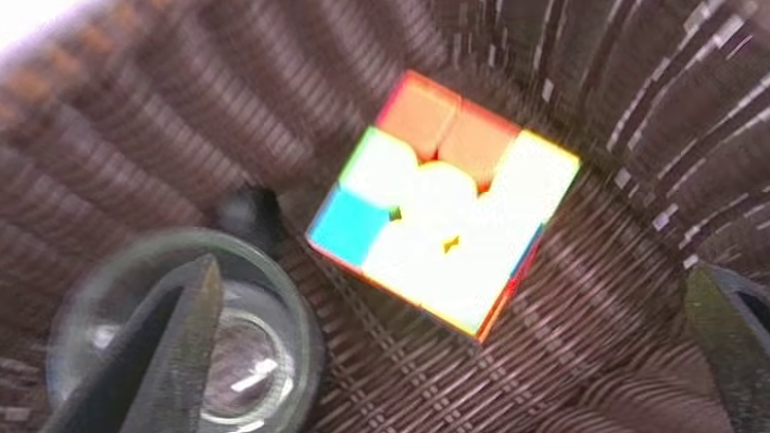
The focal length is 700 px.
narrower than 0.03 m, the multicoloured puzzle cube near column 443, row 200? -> No
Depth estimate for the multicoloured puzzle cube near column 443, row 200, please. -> 200 mm
